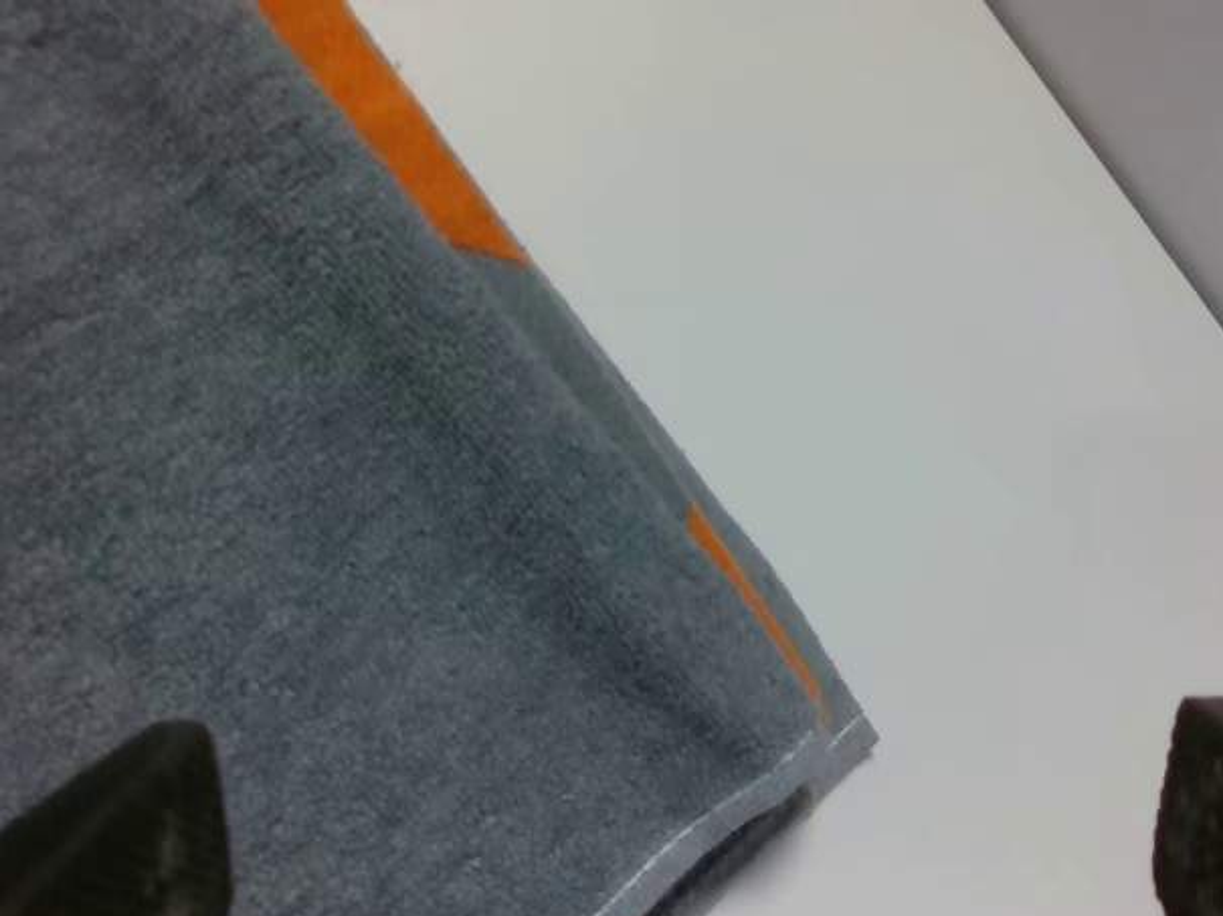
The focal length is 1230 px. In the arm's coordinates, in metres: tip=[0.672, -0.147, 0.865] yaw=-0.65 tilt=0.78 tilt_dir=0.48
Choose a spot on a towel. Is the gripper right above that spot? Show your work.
Towel: at (344, 506)
Spot straight below the gripper: (419, 820)
Offset right in the image ≈ -0.016 m
Offset up in the image ≈ 0.052 m
Image right, in the arm's axes = (cos(yaw), sin(yaw)) = (cos(-0.65), sin(-0.65)) = (0.796, -0.605)
Image up, in the arm's axes = (-sin(yaw), cos(yaw)) = (0.605, 0.796)
Move = offset right × image right + offset up × image up = -0.016 × (0.796, -0.605) + 0.052 × (0.605, 0.796) = (0.019, 0.051) m
Target = tip + move = (0.672, -0.147) + (0.019, 0.051) = (0.691, -0.096) m
Distance to move = √(0.019² + 0.051²) = 0.054 m
Lined up (within 0.02 m)? 0.054 ≥ 0.02, so no
